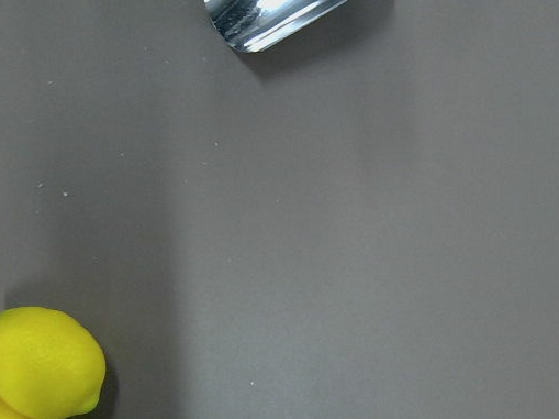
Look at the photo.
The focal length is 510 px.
How far away from the viewer does the spot at (530, 121) sit? Reply in plain English.
I'd estimate 37.7 centimeters.
Find the distance between the spot at (466, 354) and the camera. Reply in plain English.
About 38.2 centimeters.
What is the distance between the spot at (62, 287) and the spot at (277, 7), measured point to point? Reply in plain English.
I get 25.8 centimeters.
Work out how far the spot at (62, 287) is from the camera's viewpoint. Reply in plain English.
It's roughly 38.0 centimeters from the lens.
The spot at (66, 322) is how far from the camera? Reply in plain English.
It's about 34.9 centimeters away.
Please compute the straight-line distance between the spot at (170, 409) and the spot at (530, 121). Reply in plain English.
Best guess: 34.5 centimeters.
The spot at (93, 187) is how far from the spot at (66, 322)? Reply in plain English.
roughly 9.9 centimeters
Camera-to-spot at (277, 7) range? Reply in plain English.
Around 35.6 centimeters.
